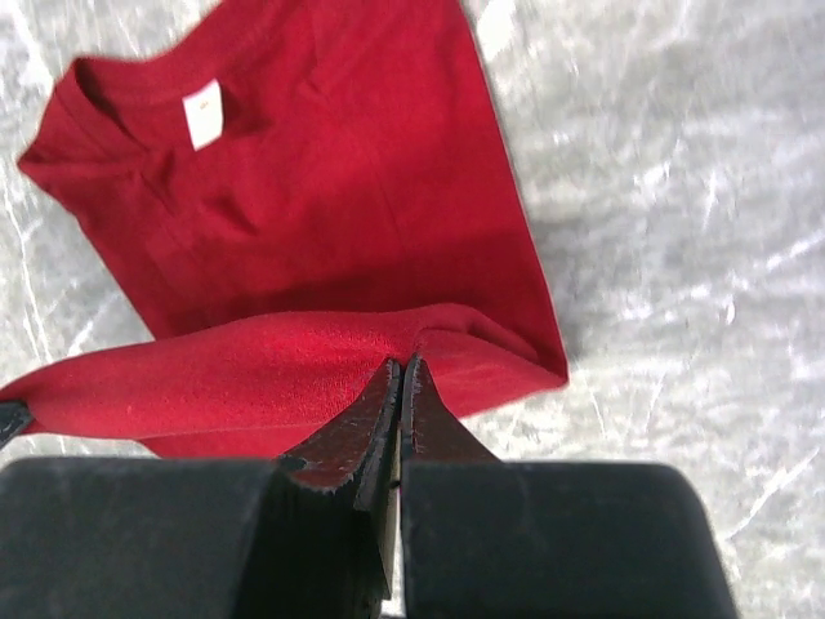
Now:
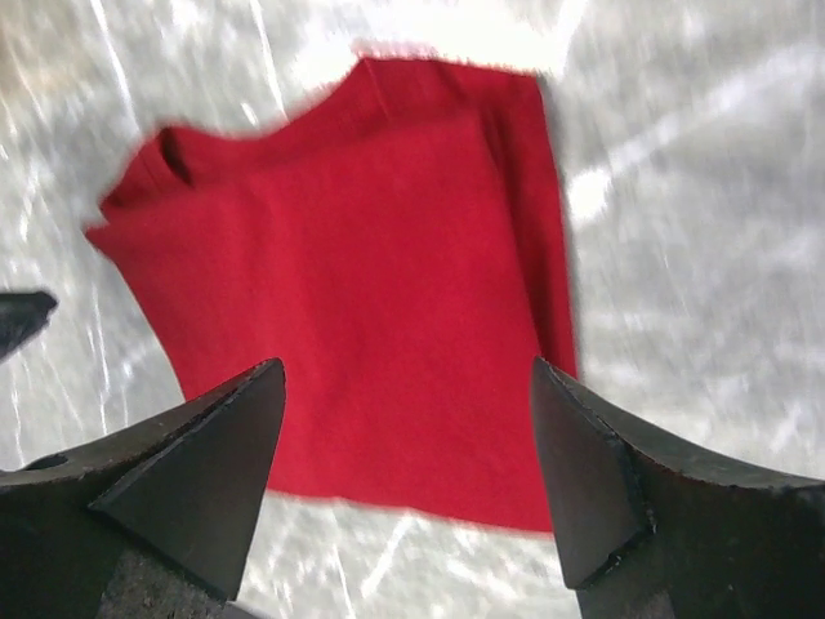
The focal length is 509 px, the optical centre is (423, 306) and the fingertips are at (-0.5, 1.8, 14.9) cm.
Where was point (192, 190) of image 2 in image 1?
[119, 124]
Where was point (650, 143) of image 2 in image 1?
out of view
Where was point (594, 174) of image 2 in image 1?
[499, 0]
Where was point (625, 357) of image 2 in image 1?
[560, 174]
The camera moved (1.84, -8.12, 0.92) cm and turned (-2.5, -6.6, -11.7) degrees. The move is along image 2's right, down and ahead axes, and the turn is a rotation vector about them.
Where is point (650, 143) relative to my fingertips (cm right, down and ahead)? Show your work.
Same point in image 1: out of view, so can't triangulate
Depth by eye ≈ 19.4 cm
Right of the camera ≈ 8.8 cm
Down from the camera ≈ -6.3 cm
From the fingertips = (right, down, depth) − fingertips = (8.8, -6.3, 19.4) − (-0.5, 1.8, 14.9) = (9.3, -8.1, 4.5) cm
If I closed now, would that point be between the fingertips? no
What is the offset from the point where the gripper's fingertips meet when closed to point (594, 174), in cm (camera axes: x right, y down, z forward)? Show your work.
Same point in image 1: (499, 0)
Lens distortion: small
Corrected for the turn = (499, 0) rotated by (2.5, 6.6, 11.7) degrees = (630, -12)
Parallax in y = -12 − 174 = -186 px
Pixels from centre = -12 − 306 = -318 px
Depth = (focal length × move down − pixels from centre × move ahead) / parallax = (509 × (-8.12) − (-318) × 0.92) / (-186) = (-4133.08 − (-292.56)) / (-186) = -3840.52 / (-186) = 20.6 cm
Right of the camera = (x − centre x) × depth / focal length = (594 − 423) × 20.6 / 509 = 6.9 cm
Down from the camera = (y − centre y) × depth / focal length = (174 − 306) × 20.6 / 509 = -5.3 cm
From the fingertips = (right, down, depth) − fingertips = (6.9, -5.3, 20.6) − (-0.5, 1.8, 14.9) = (7.4, -7.1, 5.7) cm
If I closed now, would that point be between the fingertips? no
